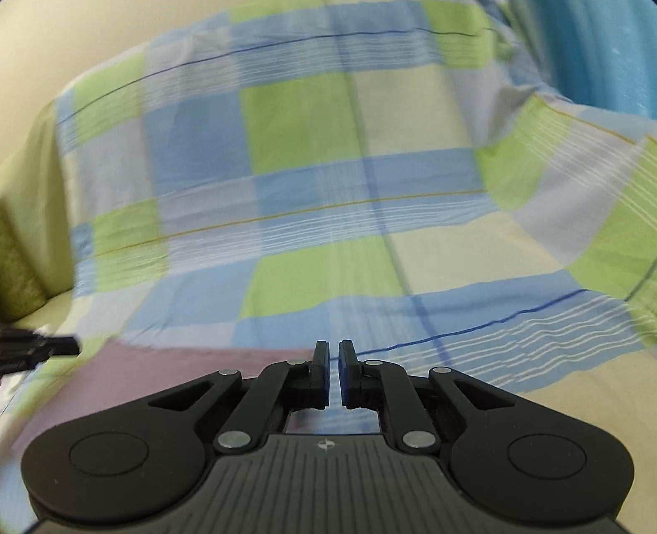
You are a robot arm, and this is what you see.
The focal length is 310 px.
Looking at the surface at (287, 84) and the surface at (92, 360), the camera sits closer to the surface at (92, 360).
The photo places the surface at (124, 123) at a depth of 42 cm.
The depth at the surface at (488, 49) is 38 cm.
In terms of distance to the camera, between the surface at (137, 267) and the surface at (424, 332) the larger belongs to the surface at (137, 267).
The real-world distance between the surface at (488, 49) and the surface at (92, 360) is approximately 73 cm.
